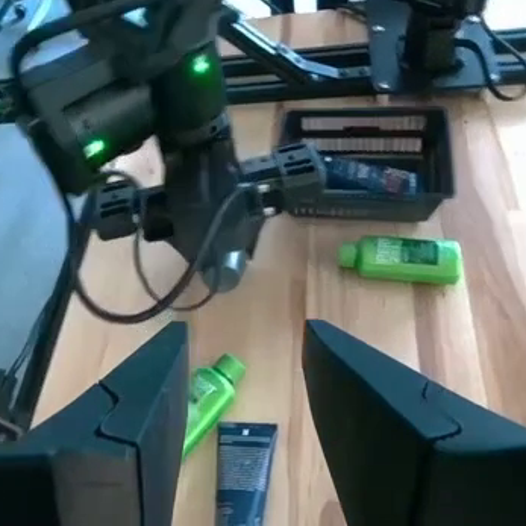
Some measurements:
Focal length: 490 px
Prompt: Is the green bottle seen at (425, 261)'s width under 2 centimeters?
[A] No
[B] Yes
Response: [A]

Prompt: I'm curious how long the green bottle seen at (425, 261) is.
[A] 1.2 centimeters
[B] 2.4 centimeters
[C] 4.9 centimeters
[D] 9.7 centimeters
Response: [D]

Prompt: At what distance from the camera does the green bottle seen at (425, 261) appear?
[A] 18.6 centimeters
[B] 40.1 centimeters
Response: [B]

